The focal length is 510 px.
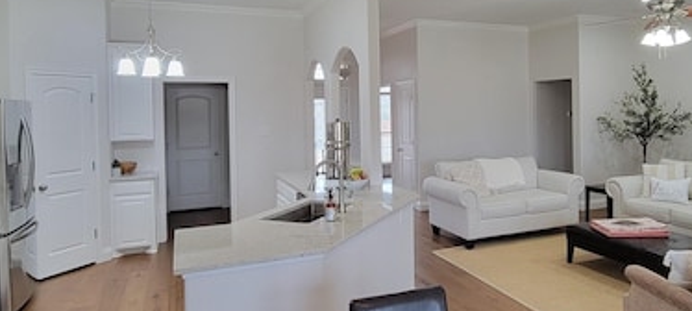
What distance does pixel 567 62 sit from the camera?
7.05m

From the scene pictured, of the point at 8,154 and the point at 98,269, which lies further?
the point at 98,269

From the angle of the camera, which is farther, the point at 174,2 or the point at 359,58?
the point at 174,2

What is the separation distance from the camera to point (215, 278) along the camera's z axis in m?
2.41

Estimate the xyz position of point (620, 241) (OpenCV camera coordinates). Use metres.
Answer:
(2.34, 0.73, 4.15)

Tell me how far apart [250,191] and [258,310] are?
12.9ft

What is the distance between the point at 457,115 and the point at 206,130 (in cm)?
383

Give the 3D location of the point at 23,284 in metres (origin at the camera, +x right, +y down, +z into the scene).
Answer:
(-2.43, 0.96, 4.19)

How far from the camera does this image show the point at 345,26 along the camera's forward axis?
4.67 meters

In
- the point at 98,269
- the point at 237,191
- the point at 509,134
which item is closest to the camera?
the point at 98,269

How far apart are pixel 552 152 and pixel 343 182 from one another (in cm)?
587

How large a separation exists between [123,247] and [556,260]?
4439 millimetres

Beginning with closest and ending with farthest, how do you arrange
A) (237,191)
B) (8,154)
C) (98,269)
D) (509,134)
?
(8,154) < (98,269) < (237,191) < (509,134)

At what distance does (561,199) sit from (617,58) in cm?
272

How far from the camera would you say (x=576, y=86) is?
275 inches

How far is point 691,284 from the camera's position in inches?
106

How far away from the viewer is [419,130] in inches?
284

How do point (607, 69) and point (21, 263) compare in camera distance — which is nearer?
point (21, 263)

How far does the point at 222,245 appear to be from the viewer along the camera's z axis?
2.61 metres

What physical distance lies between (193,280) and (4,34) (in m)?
3.59

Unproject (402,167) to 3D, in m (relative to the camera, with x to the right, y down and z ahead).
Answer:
(0.91, 0.17, 7.91)

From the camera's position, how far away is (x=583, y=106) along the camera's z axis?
699 centimetres

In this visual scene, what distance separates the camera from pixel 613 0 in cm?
579
